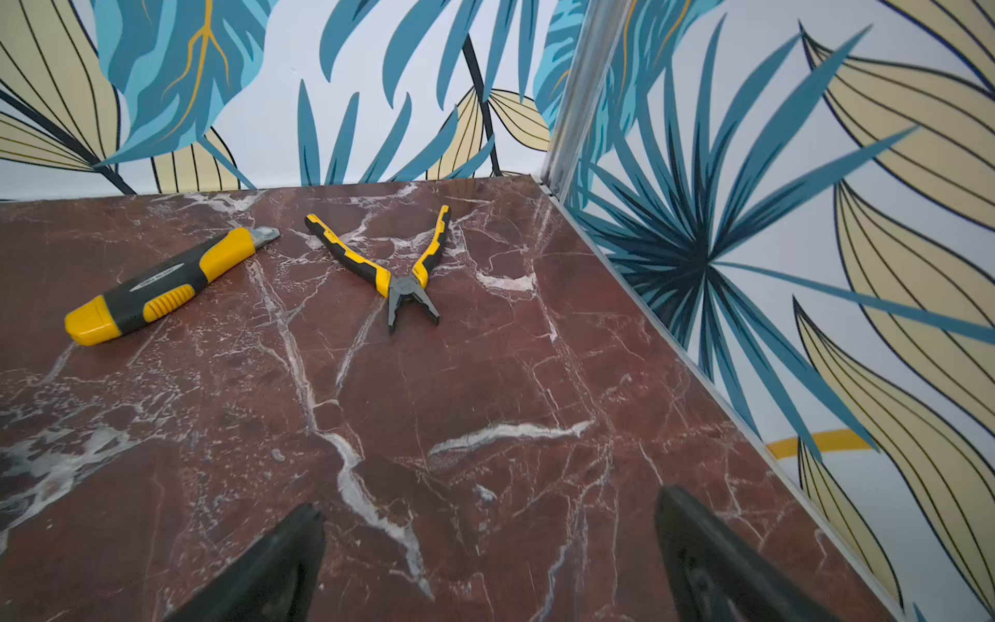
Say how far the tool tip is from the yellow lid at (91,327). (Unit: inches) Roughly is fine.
Around 12 in.

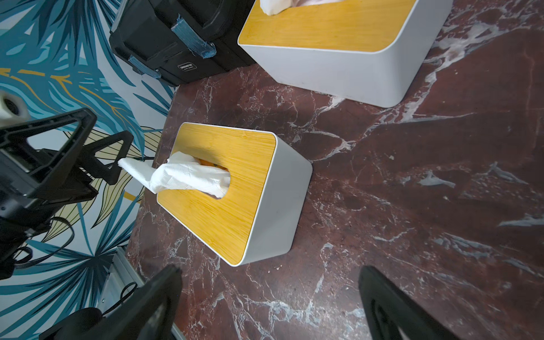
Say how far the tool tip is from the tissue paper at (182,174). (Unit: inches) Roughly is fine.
Around 6 in.

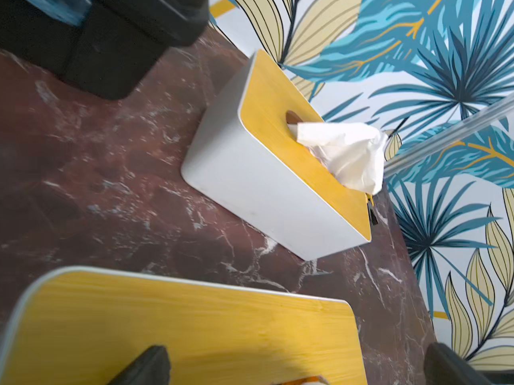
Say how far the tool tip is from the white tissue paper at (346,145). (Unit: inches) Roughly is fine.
Around 8 in.

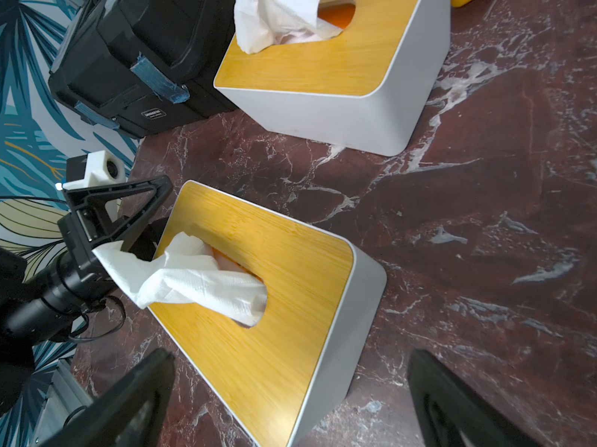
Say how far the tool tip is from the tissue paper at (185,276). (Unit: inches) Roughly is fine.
Around 4 in.

